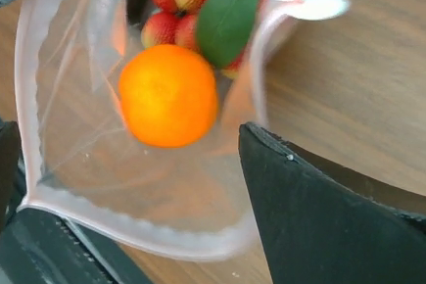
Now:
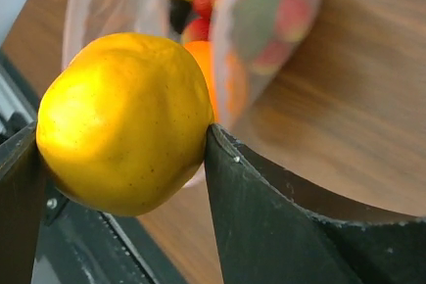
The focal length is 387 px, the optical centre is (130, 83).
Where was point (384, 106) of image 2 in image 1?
[355, 105]
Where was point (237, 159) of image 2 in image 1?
on the gripper
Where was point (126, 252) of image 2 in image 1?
[90, 258]
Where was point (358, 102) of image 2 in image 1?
[329, 101]
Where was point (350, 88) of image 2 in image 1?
[320, 86]
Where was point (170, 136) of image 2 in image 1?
moved
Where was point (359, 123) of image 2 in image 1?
[330, 123]
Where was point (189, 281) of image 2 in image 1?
out of view
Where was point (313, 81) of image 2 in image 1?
[282, 78]
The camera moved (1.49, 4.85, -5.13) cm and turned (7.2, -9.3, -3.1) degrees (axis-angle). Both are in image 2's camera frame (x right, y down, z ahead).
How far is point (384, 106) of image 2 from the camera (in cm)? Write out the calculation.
In image 1: (355, 105)
Lens distortion: small
Corrected for the turn = (355, 105) rotated by (-7.2, 9.3, 3.1) degrees = (451, 176)
Parallax in y = 176 - 106 = 70 px
Pixels from centre = 176 - 83 = 93 px
Depth = (focal length * move down - pixels from centre * move ahead) / parallax = (387 * 4.85 - 93 * (-5.13)) / 70 = (1876.95 - (-477.09)) / 70 = 2354.04 / 70 = 33.6 cm
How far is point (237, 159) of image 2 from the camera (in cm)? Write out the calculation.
In image 1: it moves with the camera, so can't triangulate
Depth ≈ 10.4 cm
